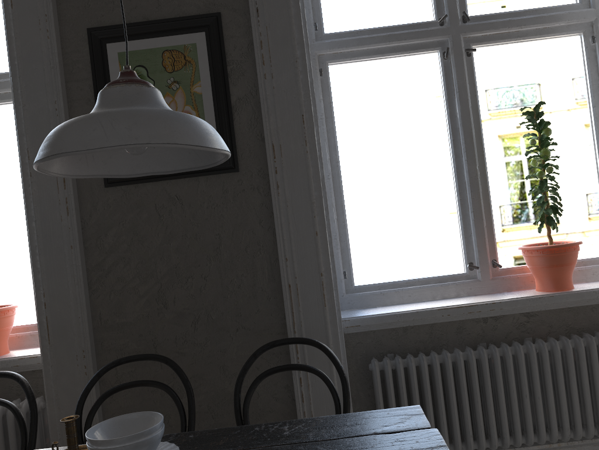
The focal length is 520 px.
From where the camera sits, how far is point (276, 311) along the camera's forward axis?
199 cm

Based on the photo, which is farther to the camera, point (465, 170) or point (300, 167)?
point (465, 170)

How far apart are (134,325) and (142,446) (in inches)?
33.8

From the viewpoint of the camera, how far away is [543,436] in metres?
2.08

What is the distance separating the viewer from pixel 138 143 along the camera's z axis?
89 cm

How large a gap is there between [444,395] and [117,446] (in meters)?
1.43

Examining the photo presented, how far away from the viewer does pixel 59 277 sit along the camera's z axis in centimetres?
197

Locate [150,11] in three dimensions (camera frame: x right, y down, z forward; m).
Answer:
(-0.66, -0.83, 2.01)

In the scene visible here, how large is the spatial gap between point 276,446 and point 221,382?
0.69 m

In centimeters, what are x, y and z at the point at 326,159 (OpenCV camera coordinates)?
(2, -30, 236)

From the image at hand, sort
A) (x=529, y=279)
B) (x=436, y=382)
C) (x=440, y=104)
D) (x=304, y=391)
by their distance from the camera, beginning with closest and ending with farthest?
1. (x=304, y=391)
2. (x=436, y=382)
3. (x=529, y=279)
4. (x=440, y=104)

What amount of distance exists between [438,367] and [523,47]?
16.5ft

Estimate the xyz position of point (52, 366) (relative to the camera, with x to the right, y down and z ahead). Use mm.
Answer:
(-1020, 534, 1960)

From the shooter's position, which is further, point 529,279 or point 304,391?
point 529,279

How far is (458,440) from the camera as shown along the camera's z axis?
6.84 feet

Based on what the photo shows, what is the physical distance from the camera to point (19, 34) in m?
1.98

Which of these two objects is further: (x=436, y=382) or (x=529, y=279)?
(x=529, y=279)

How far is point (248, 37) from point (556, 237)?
500 cm

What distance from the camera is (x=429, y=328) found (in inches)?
86.6

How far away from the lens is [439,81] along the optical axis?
596 centimetres

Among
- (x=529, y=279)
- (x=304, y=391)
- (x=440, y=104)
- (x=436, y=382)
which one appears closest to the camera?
(x=304, y=391)

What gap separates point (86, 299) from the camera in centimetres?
197

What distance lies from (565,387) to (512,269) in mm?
536
